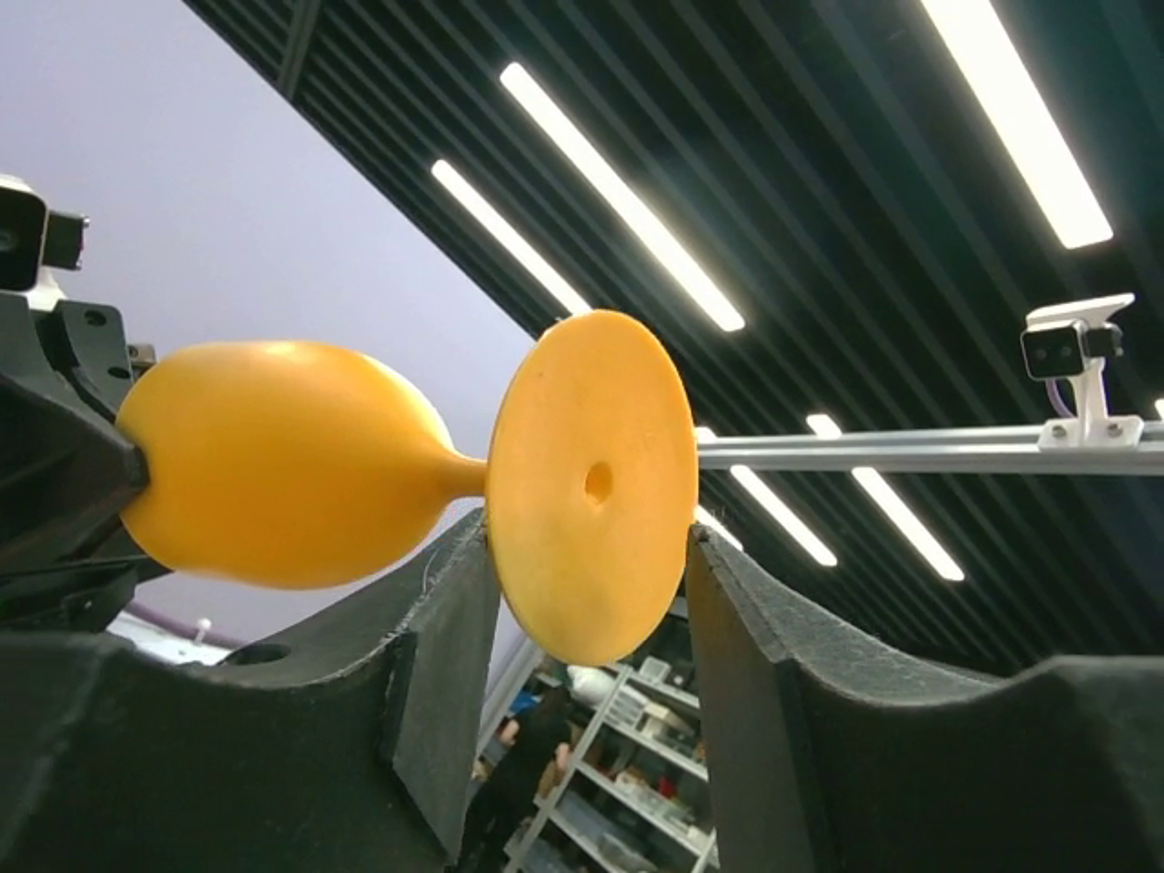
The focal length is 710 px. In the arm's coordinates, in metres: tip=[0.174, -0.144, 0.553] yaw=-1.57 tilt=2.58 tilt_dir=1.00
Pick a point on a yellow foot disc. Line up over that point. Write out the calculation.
Yellow foot disc: pixel (592, 481)
Where the gripper would land: (589, 531)
Gap right in the picture ≈ -0.004 m
Gap up in the picture ≈ -0.003 m
Picture right, in the arm's axes = (cos(yaw), sin(yaw)) = (cos(-1.57), sin(-1.57)) = (0.001, -1.000)
Picture up, in the arm's axes = (-sin(yaw), cos(yaw)) = (1.000, 0.001)
Move = gap right × picture right + gap up × picture up = -0.004 × (0.001, -1.000) + (-0.003) × (1.000, 0.001) = (-0.003, 0.004) m
Goal = tip + move = (0.174, -0.144) + (-0.003, 0.004) = (0.171, -0.140) m
Distance to move = √((-0.003)² + 0.004²) = 0.005 m
Lined up to begin with (within 0.02 m)? 0.005 < 0.02, so yes
